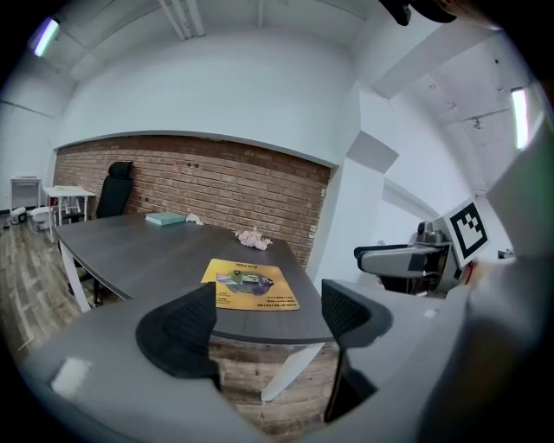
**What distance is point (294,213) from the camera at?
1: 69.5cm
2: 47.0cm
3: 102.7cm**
3

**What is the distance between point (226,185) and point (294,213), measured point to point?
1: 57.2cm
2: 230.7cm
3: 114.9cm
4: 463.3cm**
1

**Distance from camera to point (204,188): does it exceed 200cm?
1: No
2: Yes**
1

